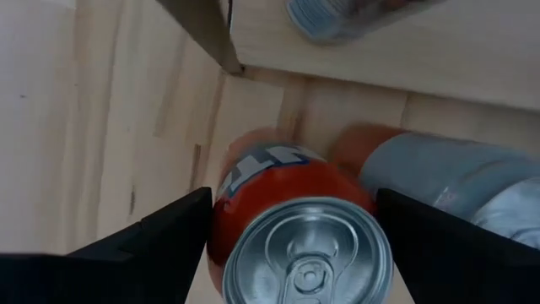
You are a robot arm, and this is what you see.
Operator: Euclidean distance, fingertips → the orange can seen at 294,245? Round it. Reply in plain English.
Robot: The orange can seen at 294,245 is located 3 cm from the end effector's fingertips.
